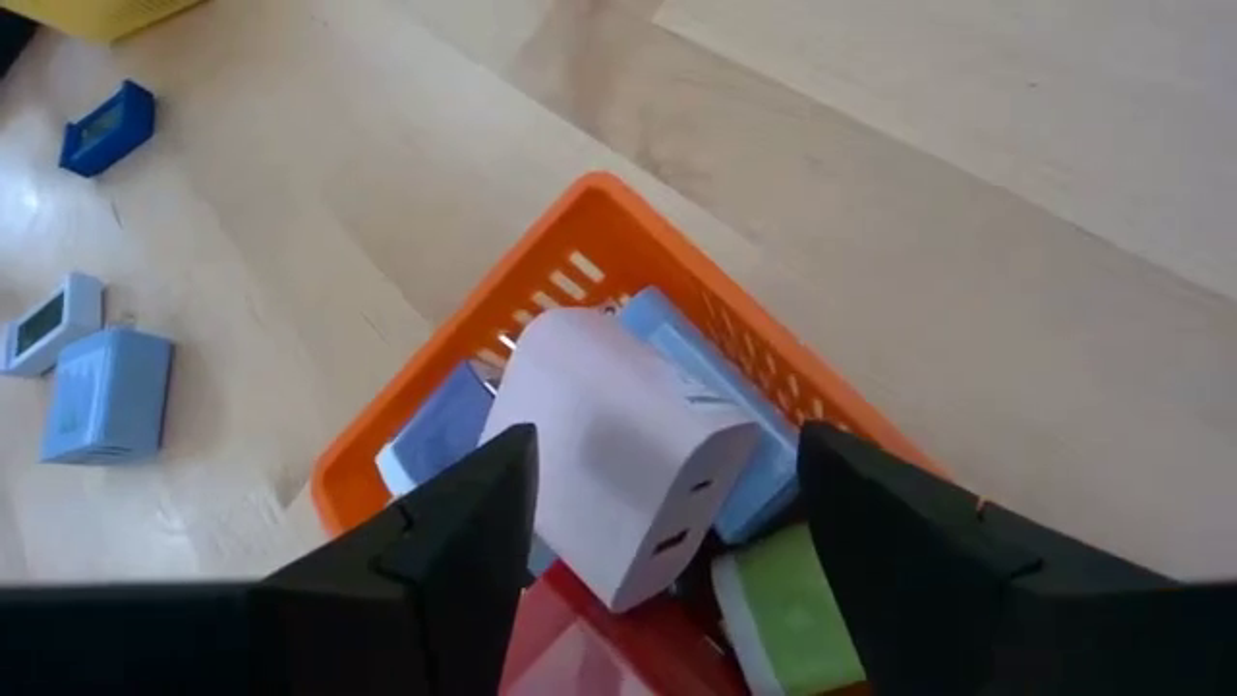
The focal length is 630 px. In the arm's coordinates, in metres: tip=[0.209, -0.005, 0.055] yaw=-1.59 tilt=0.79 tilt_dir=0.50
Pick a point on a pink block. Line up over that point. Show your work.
Pink block: pixel (619, 464)
Going straight down, the gripper lands at: (676, 450)
Error right in the image ≈ -0.011 m
Error up in the image ≈ -0.002 m
Image right, in the arm's axes = (cos(yaw), sin(yaw)) = (cos(-1.59), sin(-1.59)) = (-0.019, -1.000)
Image up, in the arm's axes = (-sin(yaw), cos(yaw)) = (1.000, -0.019)
Move = error right × image right + error up × image up = -0.011 × (-0.019, -1.000) + (-0.002) × (1.000, -0.019) = (-0.002, 0.011) m
Goal = tip + move = (0.209, -0.005) + (-0.002, 0.011) = (0.207, 0.006) m
Length of the move = √((-0.002)² + 0.011²) = 0.011 m
Lined up before moving (within 0.02 m)? 0.011 < 0.02, so yes
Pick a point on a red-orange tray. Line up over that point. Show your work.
Red-orange tray: pixel (578, 213)
Going straight down, the gripper lands at: (676, 450)
Error right in the image ≈ -0.030 m
Error up in the image ≈ 0.060 m
Image right, in the arm's axes = (cos(yaw), sin(yaw)) = (cos(-1.59), sin(-1.59)) = (-0.019, -1.000)
Image up, in the arm's axes = (-sin(yaw), cos(yaw)) = (1.000, -0.019)
Move = error right × image right + error up × image up = -0.030 × (-0.019, -1.000) + 0.060 × (1.000, -0.019) = (0.061, 0.029) m
Goal = tip + move = (0.209, -0.005) + (0.061, 0.029) = (0.270, 0.024) m
Length of the move = √(0.061² + 0.029²) = 0.068 m
Lined up before moving (within 0.02 m)? 0.068 ≥ 0.02, so no
